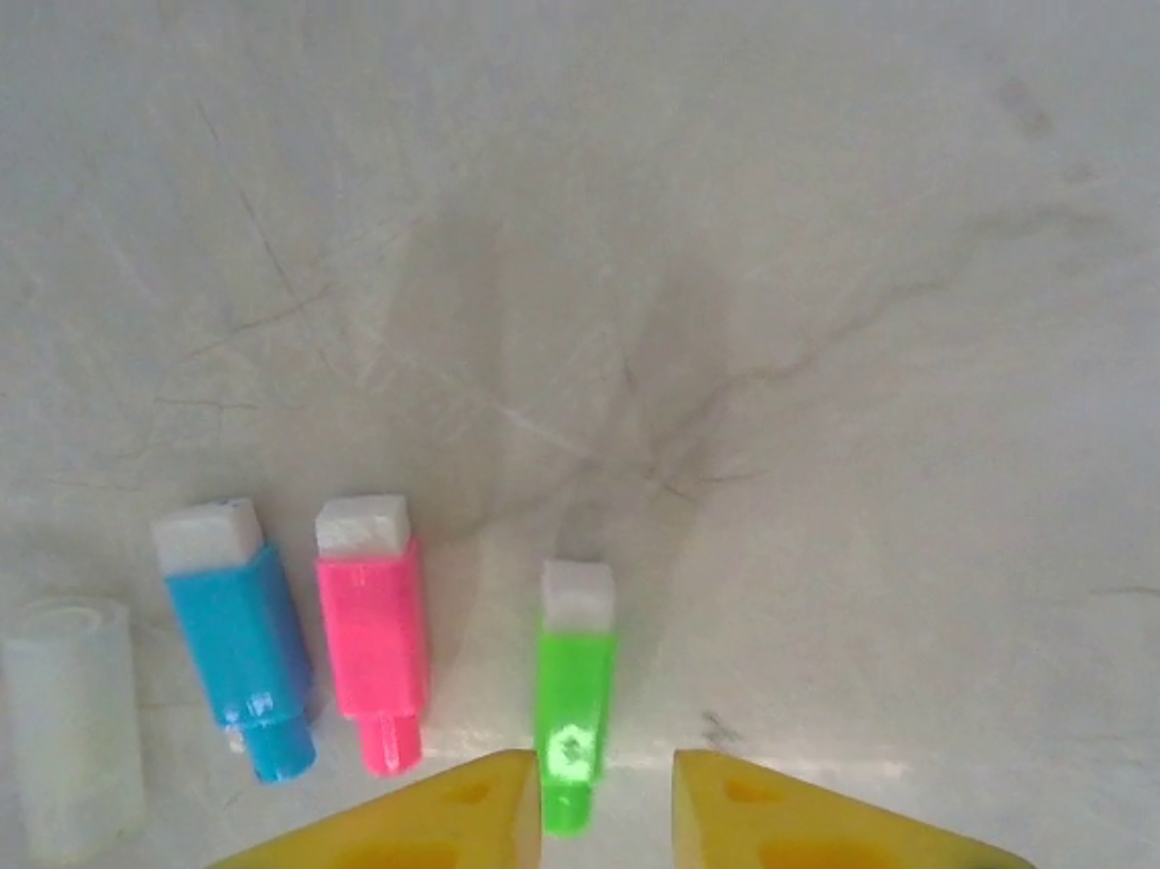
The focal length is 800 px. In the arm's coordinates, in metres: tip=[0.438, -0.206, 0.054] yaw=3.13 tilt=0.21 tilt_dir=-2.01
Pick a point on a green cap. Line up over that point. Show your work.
Green cap: pixel (574, 694)
Spot straight below the gripper: (593, 702)
Offset right in the picture ≈ -0.003 m
Offset up in the picture ≈ 0.001 m
Picture right, in the arm's axes = (cos(yaw), sin(yaw)) = (cos(3.13), sin(3.13)) = (-1.000, 0.012)
Picture up, in the arm's axes = (-sin(yaw), cos(yaw)) = (-0.012, -1.000)
Move = offset right * picture right + offset up * picture up = -0.003 * (-1.000, 0.012) + 0.001 * (-0.012, -1.000) = (0.003, -0.001) m
Target = tip + move = (0.438, -0.206) + (0.003, -0.001) = (0.441, -0.207) m
Distance to move = sqrt(0.003^2 + (-0.001)^2) = 0.003 m
Lined up to begin with (within 0.02 m)? 0.003 < 0.02, so yes
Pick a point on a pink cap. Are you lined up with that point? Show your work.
Pink cap: pixel (373, 652)
Spot straight below the gripper: (593, 702)
Offset right in the picture ≈ -0.030 m
Offset up in the picture ≈ 0.008 m
Picture right, in the arm's axes = (cos(yaw), sin(yaw)) = (cos(3.13), sin(3.13)) = (-1.000, 0.012)
Picture up, in the arm's axes = (-sin(yaw), cos(yaw)) = (-0.012, -1.000)
Move = offset right * picture right + offset up * picture up = -0.030 * (-1.000, 0.012) + 0.008 * (-0.012, -1.000) = (0.030, -0.008) m
Target = tip + move = (0.438, -0.206) + (0.030, -0.008) = (0.468, -0.214) m
Distance to move = sqrt(0.030^2 + (-0.008)^2) = 0.031 m
Lined up (within 0.02 m)? 0.031 >= 0.02, so no
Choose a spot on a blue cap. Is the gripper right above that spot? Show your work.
Blue cap: pixel (237, 638)
Spot straight below the gripper: (593, 702)
Offset right in the picture ≈ -0.048 m
Offset up in the picture ≈ 0.010 m
Picture right, in the arm's axes = (cos(yaw), sin(yaw)) = (cos(3.13), sin(3.13)) = (-1.000, 0.012)
Picture up, in the arm's axes = (-sin(yaw), cos(yaw)) = (-0.012, -1.000)
Move = offset right * picture right + offset up * picture up = -0.048 * (-1.000, 0.012) + 0.010 * (-0.012, -1.000) = (0.048, -0.011) m
Target = tip + move = (0.438, -0.206) + (0.048, -0.011) = (0.486, -0.217) m
Distance to move = sqrt(0.048^2 + (-0.011)^2) = 0.049 m
Lined up (within 0.02 m)? 0.049 >= 0.02, so no
